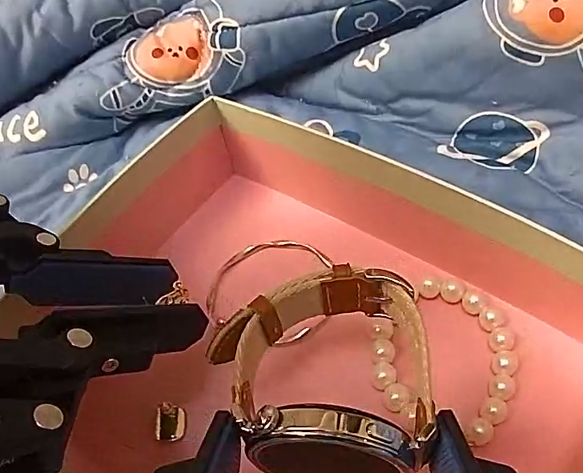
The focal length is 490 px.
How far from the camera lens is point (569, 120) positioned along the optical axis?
0.209m

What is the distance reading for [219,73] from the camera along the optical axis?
256 millimetres

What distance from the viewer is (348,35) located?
0.806 feet

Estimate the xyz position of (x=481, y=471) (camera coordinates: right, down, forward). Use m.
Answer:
(0.036, 0.044, 0.081)

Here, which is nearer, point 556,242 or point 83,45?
point 556,242

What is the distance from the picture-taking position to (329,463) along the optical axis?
0.349 ft

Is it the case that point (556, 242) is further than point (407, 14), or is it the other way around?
point (407, 14)

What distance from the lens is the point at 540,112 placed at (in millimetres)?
214

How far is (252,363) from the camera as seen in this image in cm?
12.9

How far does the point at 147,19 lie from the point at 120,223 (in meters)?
0.144

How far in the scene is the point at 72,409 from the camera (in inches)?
4.05

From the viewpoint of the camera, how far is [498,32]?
199 millimetres

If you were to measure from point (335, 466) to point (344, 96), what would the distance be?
206 millimetres

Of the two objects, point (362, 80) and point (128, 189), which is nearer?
point (128, 189)

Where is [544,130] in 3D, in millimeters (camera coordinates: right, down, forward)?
(124, -56, 218)

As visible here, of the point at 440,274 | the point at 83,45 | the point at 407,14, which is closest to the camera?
the point at 440,274

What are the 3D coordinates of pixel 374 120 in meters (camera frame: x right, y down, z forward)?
(0.043, -0.063, 0.257)

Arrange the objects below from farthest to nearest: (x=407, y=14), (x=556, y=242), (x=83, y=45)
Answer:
(x=83, y=45)
(x=407, y=14)
(x=556, y=242)

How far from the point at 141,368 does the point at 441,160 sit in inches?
6.68

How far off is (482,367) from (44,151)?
25.1 cm

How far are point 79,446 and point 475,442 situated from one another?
0.150 meters

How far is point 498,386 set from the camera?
159mm

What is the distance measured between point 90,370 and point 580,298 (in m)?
0.157
